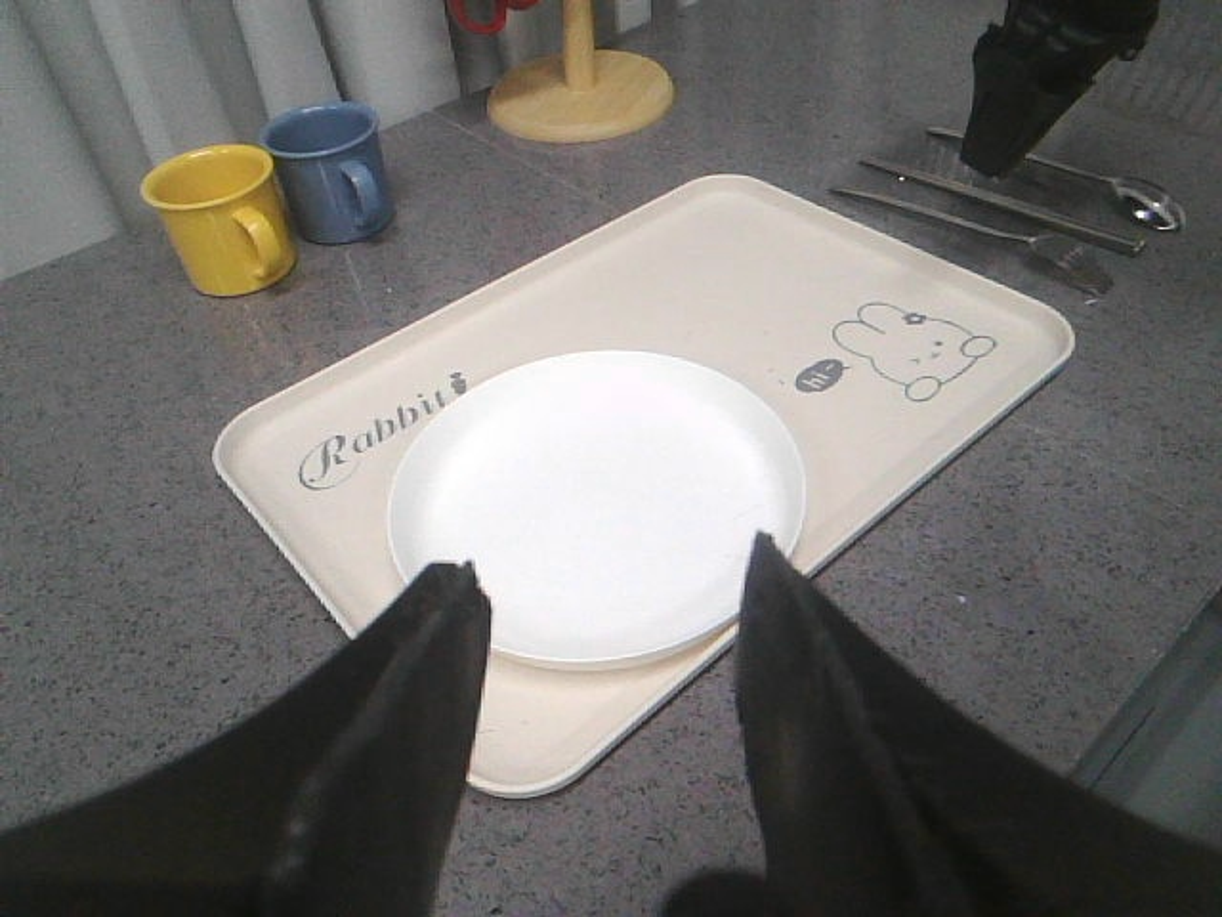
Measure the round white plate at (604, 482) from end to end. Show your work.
True span ≈ 17.8 cm
Opposite edges: (390, 510), (802, 510)
Span in the image = 802 - 390 = 412 px
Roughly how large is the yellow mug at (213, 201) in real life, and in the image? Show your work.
True span ≈ 9.2 cm
Opposite edges: (200, 150), (237, 294)
Span in the image = √((237 - 200)² + (294 - 150)²) = 149 px
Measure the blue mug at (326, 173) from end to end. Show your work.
True span ≈ 9.2 cm
Opposite edges: (314, 106), (339, 244)
Span in the image = √((339 - 314)² + (244 - 106)²) = 140 px
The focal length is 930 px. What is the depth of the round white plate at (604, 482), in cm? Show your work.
Depth = focal length × true span / span in the image = 930 × 17.8 / 412 = 40.2 cm
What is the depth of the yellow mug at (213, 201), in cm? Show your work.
Depth = focal length × true span / span in the image = 930 × 9.2 / 149 = 57.4 cm
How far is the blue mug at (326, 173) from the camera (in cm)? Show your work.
Depth = focal length × true span / span in the image = 930 × 9.2 / 140 = 61.1 cm
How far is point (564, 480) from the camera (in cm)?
43.5
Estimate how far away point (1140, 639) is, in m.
0.361
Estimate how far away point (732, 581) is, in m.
0.385
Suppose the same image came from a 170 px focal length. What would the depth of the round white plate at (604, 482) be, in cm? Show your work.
Depth = focal length × true span / span in the image = 170 × 17.8 / 412 = 7.3 cm
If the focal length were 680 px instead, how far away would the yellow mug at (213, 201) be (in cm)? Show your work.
Depth = focal length × true span / span in the image = 680 × 9.2 / 149 = 42.0 cm
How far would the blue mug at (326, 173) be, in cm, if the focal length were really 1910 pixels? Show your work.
Depth = focal length × true span / span in the image = 1910 × 9.2 / 140 = 125.5 cm
